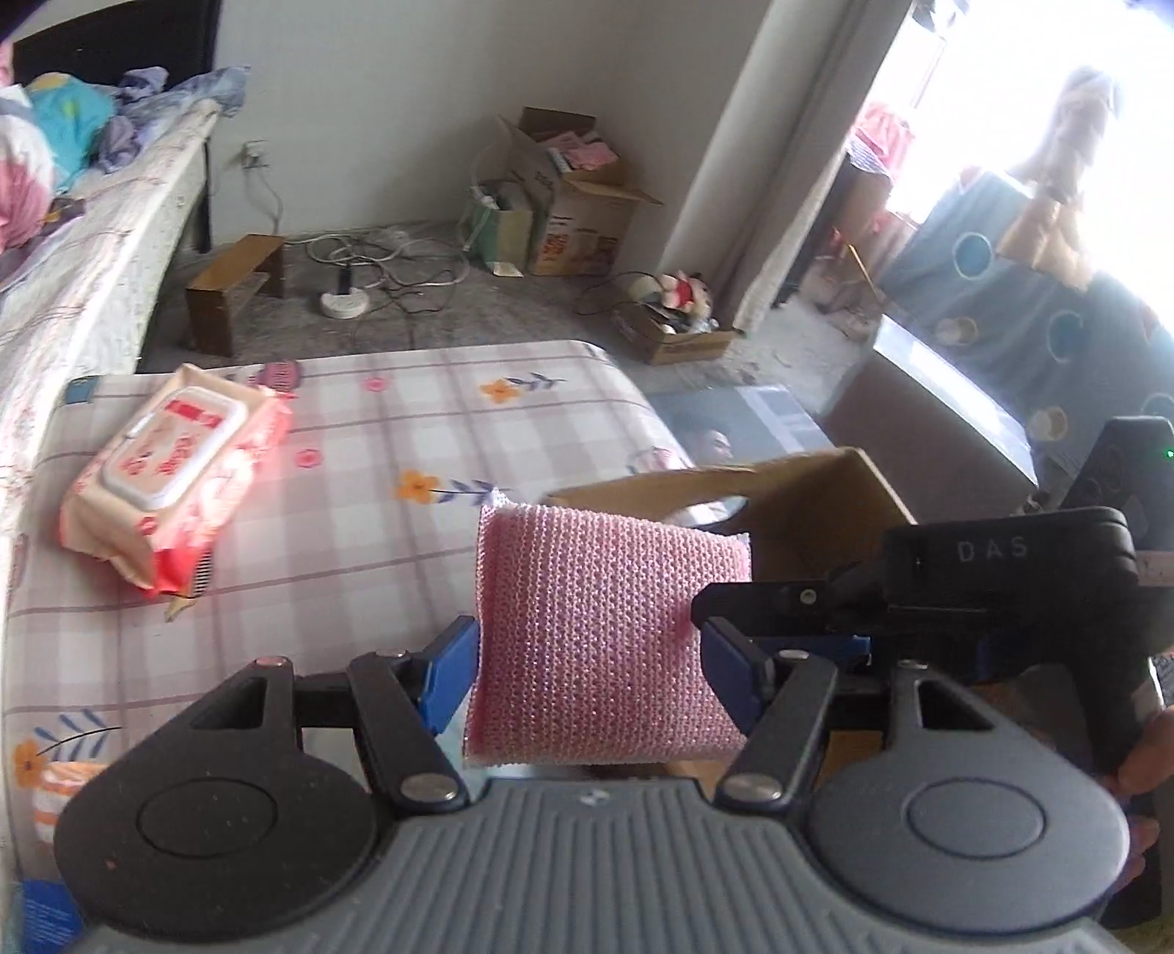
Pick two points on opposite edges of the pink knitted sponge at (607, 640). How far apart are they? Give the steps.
True span ≈ 7.6 cm
Opposite edges: (603, 763), (613, 515)
Apparent span = √((613 − 603)² + (763 − 515)²) = 248 px
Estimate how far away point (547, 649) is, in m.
0.151
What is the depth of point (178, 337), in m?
1.003
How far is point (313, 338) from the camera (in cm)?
115.2
